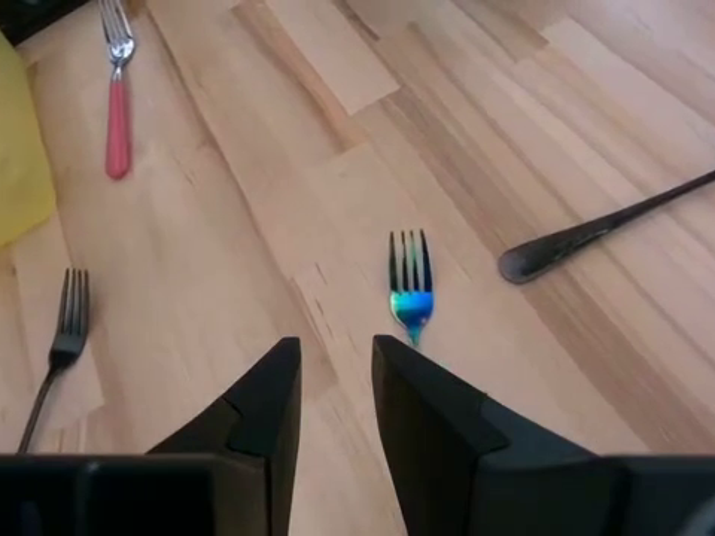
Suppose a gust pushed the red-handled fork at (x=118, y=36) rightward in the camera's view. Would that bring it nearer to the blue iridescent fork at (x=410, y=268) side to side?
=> yes
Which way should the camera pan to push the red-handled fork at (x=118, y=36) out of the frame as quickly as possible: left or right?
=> right
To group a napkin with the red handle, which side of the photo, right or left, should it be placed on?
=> left
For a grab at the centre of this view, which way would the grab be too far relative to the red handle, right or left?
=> right
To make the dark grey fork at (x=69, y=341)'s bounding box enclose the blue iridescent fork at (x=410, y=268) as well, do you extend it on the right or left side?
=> right
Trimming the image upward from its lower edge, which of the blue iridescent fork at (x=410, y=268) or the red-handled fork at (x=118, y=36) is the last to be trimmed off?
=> the red-handled fork
